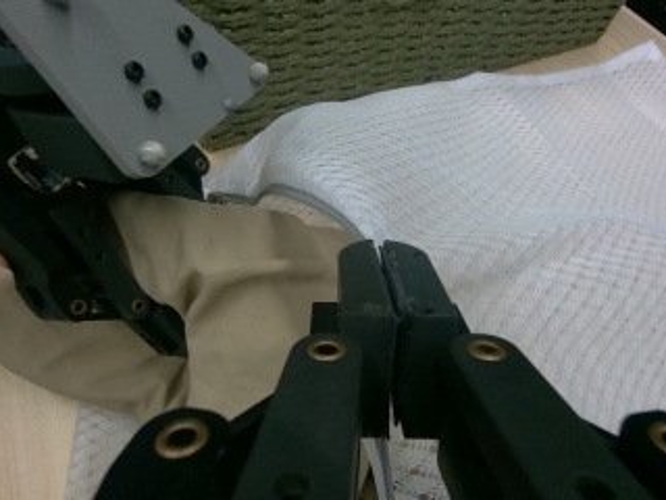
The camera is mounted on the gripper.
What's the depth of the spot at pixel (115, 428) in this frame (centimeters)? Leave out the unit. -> 22
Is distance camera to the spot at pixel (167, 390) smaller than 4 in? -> No
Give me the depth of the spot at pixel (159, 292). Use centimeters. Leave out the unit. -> 16
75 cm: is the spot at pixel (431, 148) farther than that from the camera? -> No
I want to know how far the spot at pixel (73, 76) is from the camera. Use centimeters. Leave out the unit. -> 9
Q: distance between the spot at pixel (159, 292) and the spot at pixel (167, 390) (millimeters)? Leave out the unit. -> 61
